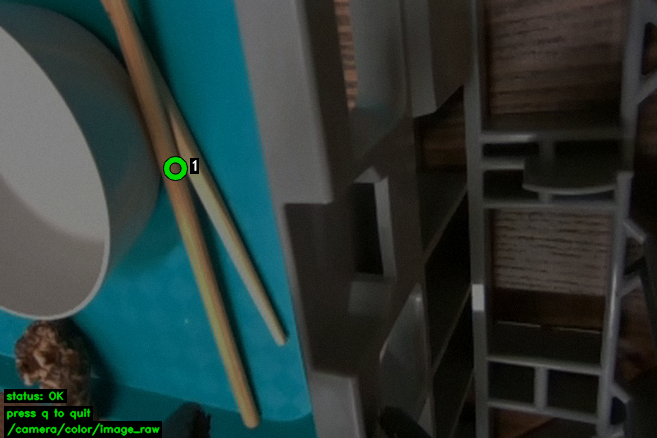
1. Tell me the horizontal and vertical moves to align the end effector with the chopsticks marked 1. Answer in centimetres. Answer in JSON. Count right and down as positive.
{"right_cm": -4.1, "down_cm": -0.9}
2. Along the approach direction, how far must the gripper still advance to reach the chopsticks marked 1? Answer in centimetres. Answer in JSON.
{"answer_cm": 11.8}
